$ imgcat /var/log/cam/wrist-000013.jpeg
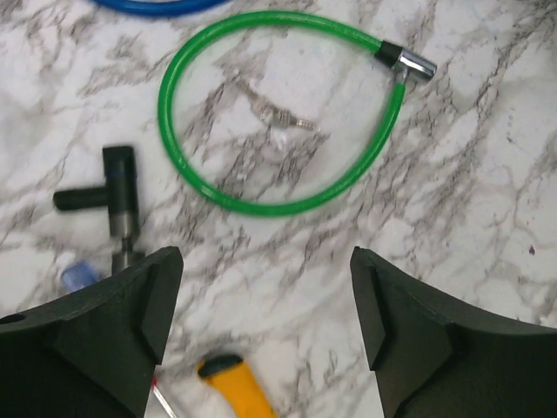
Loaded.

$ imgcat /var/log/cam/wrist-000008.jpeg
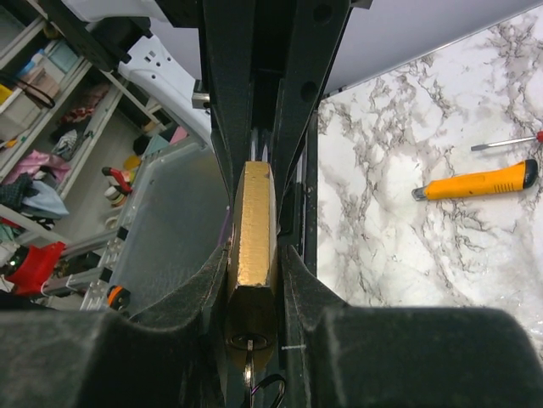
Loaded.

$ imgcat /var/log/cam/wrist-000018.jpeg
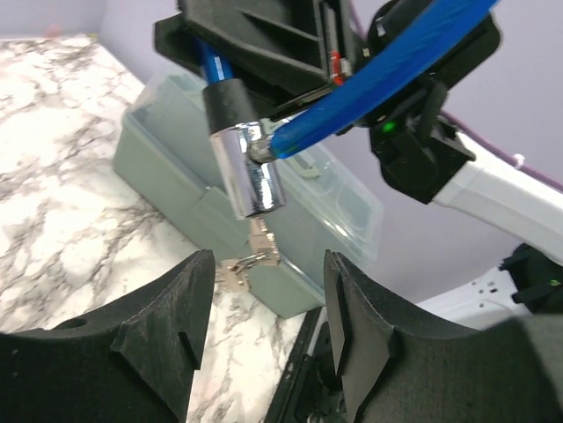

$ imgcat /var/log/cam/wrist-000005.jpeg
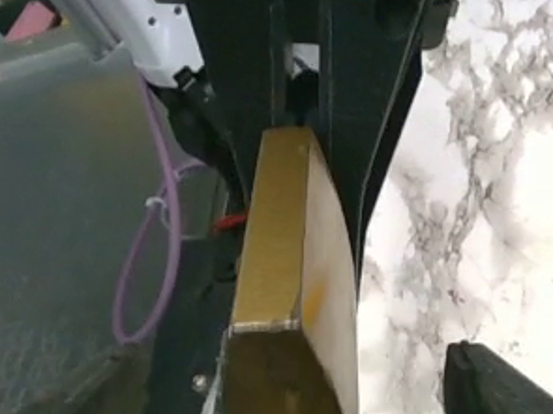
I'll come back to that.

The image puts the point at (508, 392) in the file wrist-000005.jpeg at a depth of 0.110 m.
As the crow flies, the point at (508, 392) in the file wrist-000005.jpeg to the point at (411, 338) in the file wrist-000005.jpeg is 0.375 m.
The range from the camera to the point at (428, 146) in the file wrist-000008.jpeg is 0.511 m.
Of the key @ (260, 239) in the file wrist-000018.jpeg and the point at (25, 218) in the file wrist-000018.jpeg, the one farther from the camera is the point at (25, 218) in the file wrist-000018.jpeg.
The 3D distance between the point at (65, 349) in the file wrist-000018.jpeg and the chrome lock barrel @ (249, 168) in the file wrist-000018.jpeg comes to 0.104 m.
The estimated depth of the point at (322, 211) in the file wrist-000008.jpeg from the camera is 0.555 m.
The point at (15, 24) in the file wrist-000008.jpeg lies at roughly 2.171 m from the camera.
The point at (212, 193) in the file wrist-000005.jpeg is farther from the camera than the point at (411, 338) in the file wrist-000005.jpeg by 0.171 m.
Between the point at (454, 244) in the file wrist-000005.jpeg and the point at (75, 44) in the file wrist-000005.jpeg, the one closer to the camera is the point at (454, 244) in the file wrist-000005.jpeg.
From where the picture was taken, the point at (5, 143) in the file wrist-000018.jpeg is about 0.475 m away.
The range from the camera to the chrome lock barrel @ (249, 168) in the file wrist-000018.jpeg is 0.144 m.
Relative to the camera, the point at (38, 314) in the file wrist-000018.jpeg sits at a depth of 0.384 m.
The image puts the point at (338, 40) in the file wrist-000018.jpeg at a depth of 0.198 m.
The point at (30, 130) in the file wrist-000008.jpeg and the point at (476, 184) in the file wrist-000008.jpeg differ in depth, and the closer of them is the point at (476, 184) in the file wrist-000008.jpeg.
